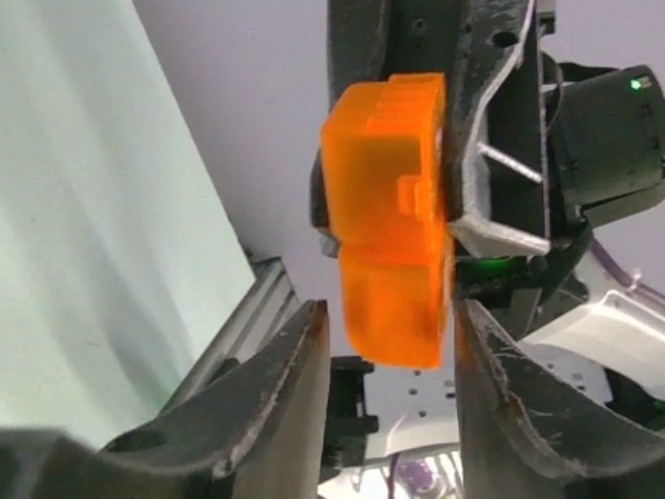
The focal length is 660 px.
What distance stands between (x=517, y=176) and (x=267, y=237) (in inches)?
25.57

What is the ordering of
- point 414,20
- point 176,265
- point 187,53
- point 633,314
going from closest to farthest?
1. point 414,20
2. point 633,314
3. point 176,265
4. point 187,53

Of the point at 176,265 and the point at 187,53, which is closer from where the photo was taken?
the point at 176,265

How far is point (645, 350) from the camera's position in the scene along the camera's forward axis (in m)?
0.41

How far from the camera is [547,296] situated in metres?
0.34

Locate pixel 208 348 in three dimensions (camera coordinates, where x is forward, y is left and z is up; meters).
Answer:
(0.620, 0.111, -0.090)

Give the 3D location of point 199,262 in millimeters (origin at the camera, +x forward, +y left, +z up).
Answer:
(660, 127, -12)

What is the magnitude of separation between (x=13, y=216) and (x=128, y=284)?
0.382 ft

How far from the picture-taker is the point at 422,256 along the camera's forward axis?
0.430 feet

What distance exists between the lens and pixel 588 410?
0.08m

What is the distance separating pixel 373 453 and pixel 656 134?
329 millimetres

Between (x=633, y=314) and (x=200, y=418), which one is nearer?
(x=200, y=418)

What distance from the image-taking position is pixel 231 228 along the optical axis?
2.465 feet

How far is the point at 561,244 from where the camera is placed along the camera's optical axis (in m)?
0.32

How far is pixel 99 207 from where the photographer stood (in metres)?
0.54

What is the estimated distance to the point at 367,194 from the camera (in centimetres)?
12.9

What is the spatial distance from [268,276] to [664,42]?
50.7cm

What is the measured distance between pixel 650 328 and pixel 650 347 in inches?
0.69

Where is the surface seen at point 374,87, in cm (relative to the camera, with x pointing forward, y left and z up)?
(14.4, -1.0, 3.6)

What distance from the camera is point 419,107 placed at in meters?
0.13

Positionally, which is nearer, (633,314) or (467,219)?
(467,219)

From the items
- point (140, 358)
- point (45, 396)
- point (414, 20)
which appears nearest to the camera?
point (414, 20)
